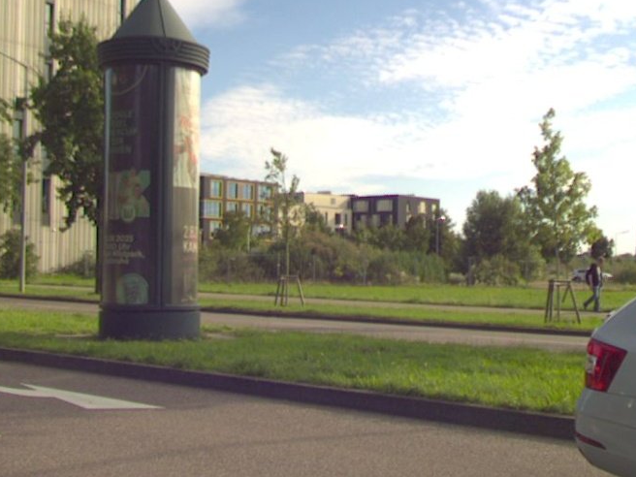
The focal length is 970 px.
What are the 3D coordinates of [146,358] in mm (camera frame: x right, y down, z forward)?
(-2030, 1368, 11373)

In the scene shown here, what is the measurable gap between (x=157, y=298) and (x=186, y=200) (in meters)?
1.48

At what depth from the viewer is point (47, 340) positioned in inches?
537

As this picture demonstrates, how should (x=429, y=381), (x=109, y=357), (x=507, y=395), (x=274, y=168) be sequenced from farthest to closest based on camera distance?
(x=274, y=168) > (x=109, y=357) > (x=429, y=381) > (x=507, y=395)

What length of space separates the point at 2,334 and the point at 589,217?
1506 centimetres

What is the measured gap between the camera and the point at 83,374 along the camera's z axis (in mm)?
11575

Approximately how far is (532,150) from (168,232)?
42.6ft

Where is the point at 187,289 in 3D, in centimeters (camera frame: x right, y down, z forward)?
(-194, 72, 1425)

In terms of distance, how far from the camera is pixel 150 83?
1403 cm

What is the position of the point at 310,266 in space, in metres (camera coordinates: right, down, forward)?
(-0.58, 1.91, 69.72)

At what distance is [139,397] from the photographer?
9788mm

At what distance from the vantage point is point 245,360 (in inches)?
410

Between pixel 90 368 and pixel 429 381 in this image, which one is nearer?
pixel 429 381

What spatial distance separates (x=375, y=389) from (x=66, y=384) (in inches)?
143

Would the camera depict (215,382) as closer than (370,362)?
Yes

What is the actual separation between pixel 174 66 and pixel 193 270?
9.77 feet

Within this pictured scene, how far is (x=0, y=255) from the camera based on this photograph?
66409 mm

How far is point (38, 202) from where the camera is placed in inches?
2706

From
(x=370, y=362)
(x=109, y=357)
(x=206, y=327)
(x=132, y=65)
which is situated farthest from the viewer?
(x=206, y=327)

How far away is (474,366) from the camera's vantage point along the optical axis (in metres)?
10.3

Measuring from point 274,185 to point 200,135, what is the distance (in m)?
16.1

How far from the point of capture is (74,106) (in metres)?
34.5
